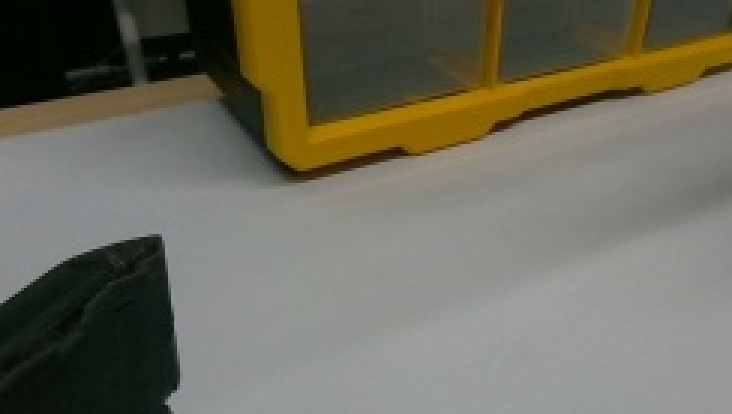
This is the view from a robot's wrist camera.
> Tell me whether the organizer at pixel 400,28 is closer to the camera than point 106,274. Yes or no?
No.
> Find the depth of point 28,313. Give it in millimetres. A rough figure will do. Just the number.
75
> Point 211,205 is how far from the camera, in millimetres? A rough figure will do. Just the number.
335
